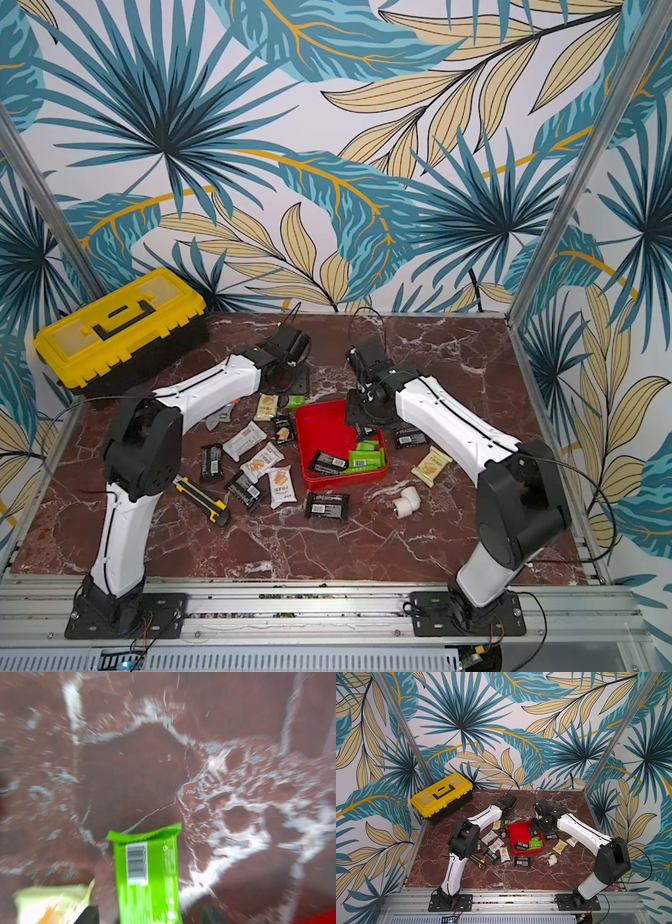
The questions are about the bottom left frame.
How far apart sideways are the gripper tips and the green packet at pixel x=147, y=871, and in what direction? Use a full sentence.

Laterally, the green packet at pixel x=147, y=871 lies away from the gripper tips by 1 mm to the left.

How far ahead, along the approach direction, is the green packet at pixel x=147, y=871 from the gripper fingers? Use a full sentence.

Along the gripper's pointing direction, the green packet at pixel x=147, y=871 lies ahead of the fingertips by 38 mm.

